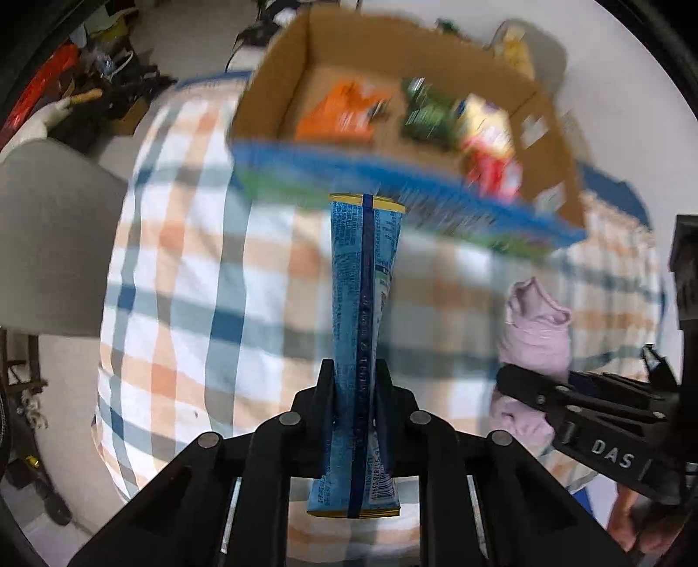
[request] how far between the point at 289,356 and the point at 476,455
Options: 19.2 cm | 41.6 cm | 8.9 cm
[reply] 19.2 cm
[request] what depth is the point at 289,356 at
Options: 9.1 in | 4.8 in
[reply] 9.1 in
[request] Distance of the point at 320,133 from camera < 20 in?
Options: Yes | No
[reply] Yes
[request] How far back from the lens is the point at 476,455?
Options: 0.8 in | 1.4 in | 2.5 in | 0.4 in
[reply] 2.5 in
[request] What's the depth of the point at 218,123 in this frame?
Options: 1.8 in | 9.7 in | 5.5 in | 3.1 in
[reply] 9.7 in
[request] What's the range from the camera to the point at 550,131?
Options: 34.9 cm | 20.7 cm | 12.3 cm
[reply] 20.7 cm
